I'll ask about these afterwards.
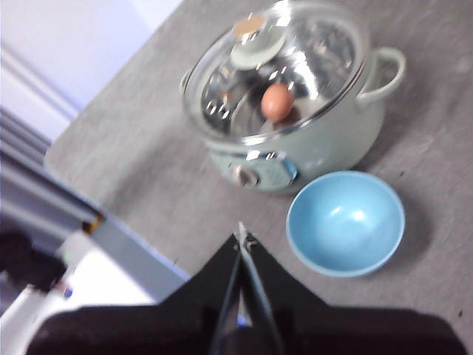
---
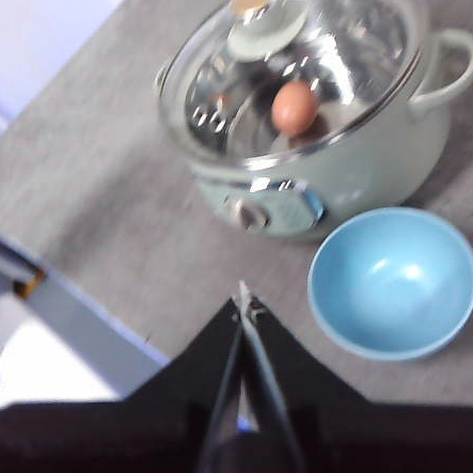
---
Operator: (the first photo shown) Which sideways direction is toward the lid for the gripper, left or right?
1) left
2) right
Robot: 2
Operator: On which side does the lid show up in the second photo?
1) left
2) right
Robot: 2
